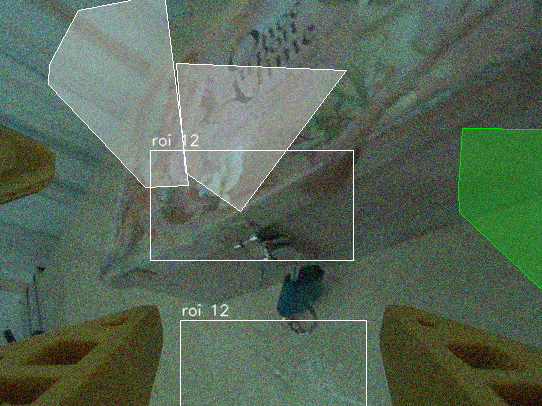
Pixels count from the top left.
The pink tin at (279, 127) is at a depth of 13.8 centimetres.
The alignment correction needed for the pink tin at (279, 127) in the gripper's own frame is 0.3 centimetres right and 3.8 centimetres up.
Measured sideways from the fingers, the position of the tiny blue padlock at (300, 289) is 1.5 centimetres right.
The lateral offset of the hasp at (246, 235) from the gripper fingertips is 1.2 centimetres left.
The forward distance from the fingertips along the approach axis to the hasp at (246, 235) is 5.7 centimetres.
